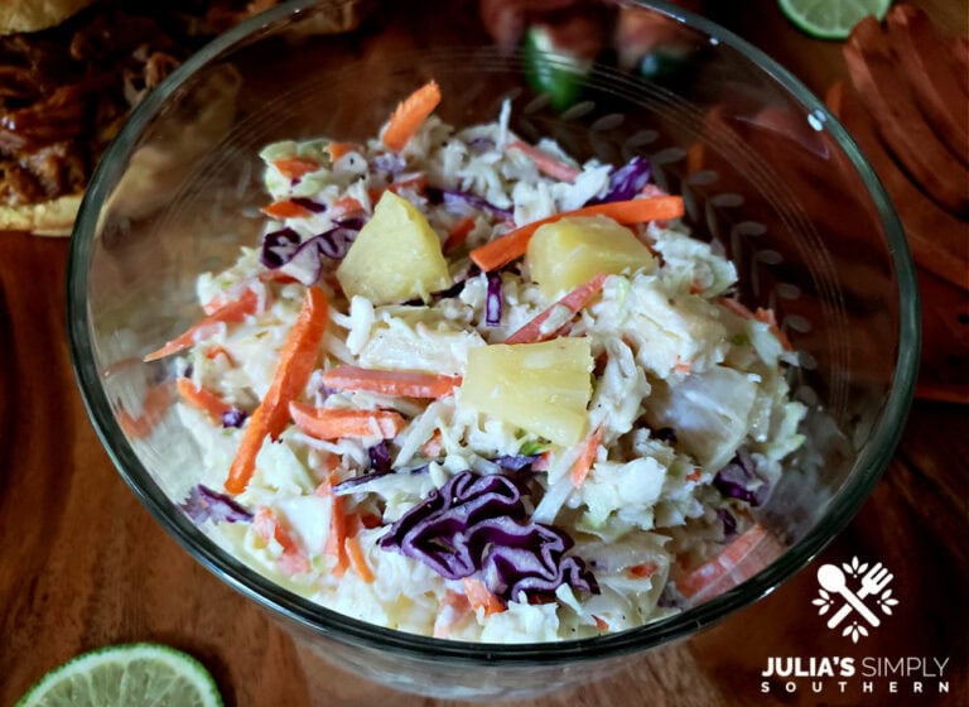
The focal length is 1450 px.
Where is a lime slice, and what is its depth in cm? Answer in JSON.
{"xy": [125, 681], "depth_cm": 35.0}
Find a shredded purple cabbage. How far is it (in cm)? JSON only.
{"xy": [488, 539], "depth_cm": 30.8}
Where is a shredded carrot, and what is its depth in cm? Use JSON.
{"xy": [610, 208], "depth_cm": 35.9}
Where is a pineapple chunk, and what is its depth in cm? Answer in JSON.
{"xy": [533, 386], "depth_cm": 31.2}
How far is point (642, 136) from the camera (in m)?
0.408
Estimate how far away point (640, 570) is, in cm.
31.6
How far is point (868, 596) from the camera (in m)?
0.367
